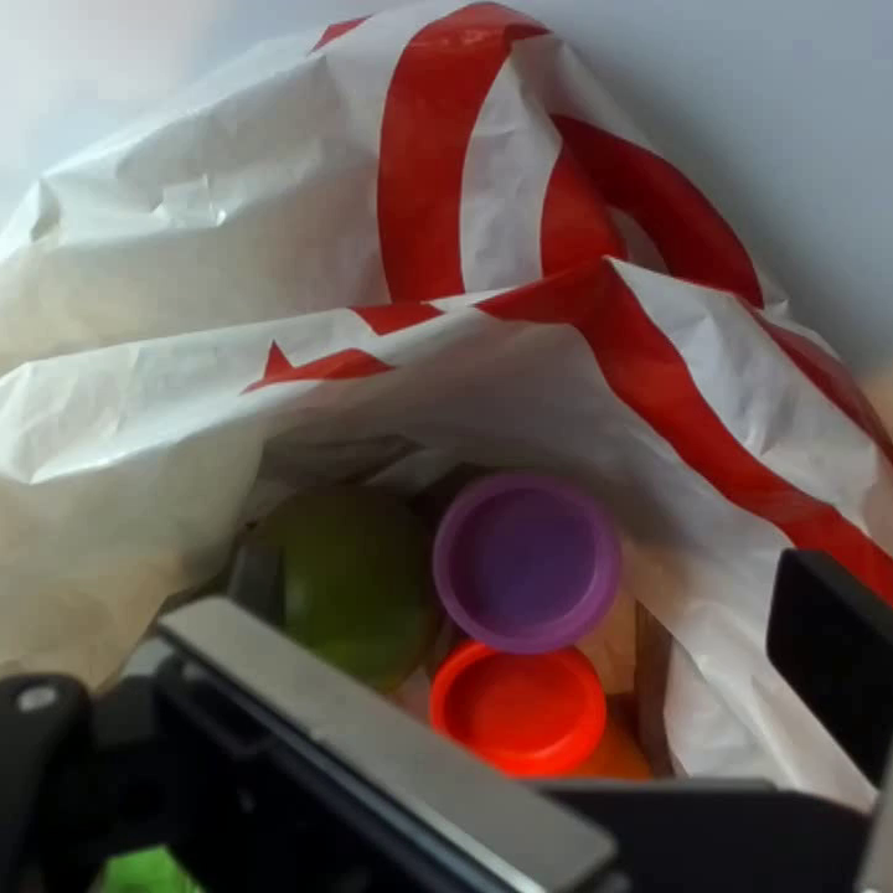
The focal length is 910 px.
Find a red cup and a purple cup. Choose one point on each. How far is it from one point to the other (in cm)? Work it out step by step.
Red cup: at (512, 702), depth ~ 26.9 cm
Purple cup: at (524, 547), depth ~ 24.5 cm
Offset in the image plane ~ 4.8 cm
Depth offset = 26.9 - 24.5 = 2.4 cm
Total distance = sqrt(offset in the image plane**2 + depth offset**2) = sqrt(4.8**2 + 2.4**2) = 5.4 cm
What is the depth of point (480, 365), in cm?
23.1
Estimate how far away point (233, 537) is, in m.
0.272
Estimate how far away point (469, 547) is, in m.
0.247
